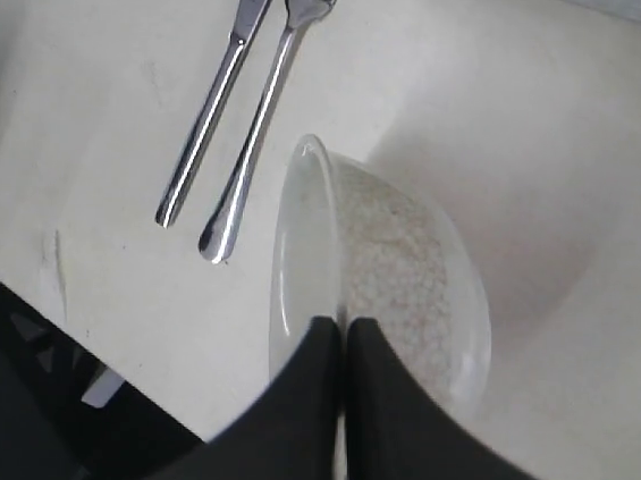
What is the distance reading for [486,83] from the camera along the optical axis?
0.841 feet

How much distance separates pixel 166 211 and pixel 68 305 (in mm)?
99

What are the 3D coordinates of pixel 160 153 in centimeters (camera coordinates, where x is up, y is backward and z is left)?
(4.9, -31.9, 9.1)

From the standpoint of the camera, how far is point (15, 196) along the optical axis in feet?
1.180

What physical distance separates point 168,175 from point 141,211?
2.9 centimetres

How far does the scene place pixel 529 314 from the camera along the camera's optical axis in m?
0.269

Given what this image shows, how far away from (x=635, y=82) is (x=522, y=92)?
1.80 inches

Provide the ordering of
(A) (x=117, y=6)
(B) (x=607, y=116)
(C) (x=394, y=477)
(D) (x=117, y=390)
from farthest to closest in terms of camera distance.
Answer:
1. (D) (x=117, y=390)
2. (A) (x=117, y=6)
3. (B) (x=607, y=116)
4. (C) (x=394, y=477)

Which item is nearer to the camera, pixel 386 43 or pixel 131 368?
pixel 386 43

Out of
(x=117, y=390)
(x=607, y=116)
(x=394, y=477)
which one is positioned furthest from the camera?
(x=117, y=390)

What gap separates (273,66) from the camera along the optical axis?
0.944 feet

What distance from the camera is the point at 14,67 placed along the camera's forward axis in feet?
1.115

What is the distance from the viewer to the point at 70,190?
0.345 metres

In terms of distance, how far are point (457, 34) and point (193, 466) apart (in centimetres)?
24.0

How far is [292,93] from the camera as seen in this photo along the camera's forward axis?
0.287 metres

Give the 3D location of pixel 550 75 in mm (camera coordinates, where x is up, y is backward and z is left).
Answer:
(74, -248, -103)

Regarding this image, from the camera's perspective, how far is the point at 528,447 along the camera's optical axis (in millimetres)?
281

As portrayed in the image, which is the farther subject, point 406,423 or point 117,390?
point 117,390

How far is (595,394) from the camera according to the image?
266 mm

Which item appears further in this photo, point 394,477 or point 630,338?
point 630,338

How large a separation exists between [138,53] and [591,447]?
30.9 cm

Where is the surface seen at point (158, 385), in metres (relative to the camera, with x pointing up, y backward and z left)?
(-0.089, -0.350, 0.100)

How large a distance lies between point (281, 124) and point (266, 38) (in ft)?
0.146
